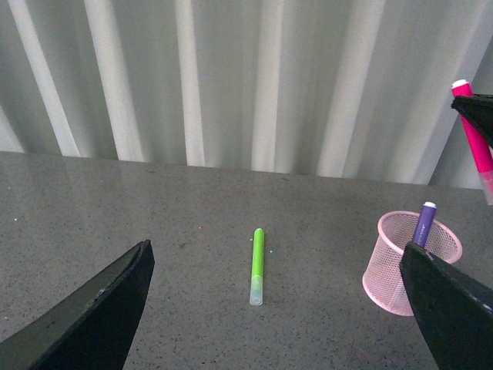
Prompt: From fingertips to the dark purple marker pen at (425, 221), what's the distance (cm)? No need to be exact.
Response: 34

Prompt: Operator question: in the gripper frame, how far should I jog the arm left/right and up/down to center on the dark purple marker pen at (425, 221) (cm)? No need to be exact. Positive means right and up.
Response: [21, -15]

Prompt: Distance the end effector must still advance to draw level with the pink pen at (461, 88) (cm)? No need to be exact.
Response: 21

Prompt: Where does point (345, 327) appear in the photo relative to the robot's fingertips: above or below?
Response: below

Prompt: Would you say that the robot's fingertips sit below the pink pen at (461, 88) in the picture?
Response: yes

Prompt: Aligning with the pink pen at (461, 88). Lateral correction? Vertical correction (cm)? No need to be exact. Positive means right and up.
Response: [19, 1]

